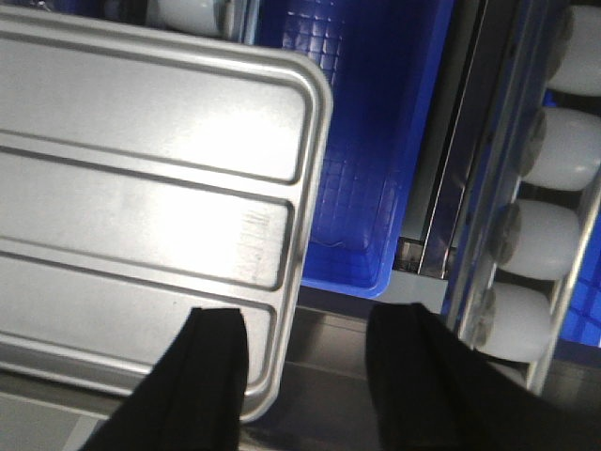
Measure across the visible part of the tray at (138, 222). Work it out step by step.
True size ≈ 13.2 cm
Endpoints: (111, 392), (170, 32)
Apparent size = √((170 − 111)² + (392 − 32)²) = 365 px
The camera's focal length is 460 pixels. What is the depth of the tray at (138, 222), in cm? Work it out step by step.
Depth = focal length × true size / apparent size = 460 × 13.2 / 365 = 16.6 cm
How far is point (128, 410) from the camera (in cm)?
7.2
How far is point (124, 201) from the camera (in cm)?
16.6
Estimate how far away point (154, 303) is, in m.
0.172
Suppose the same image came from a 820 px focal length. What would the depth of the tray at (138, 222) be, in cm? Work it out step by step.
Depth = focal length × true size / apparent size = 820 × 13.2 / 365 = 29.7 cm
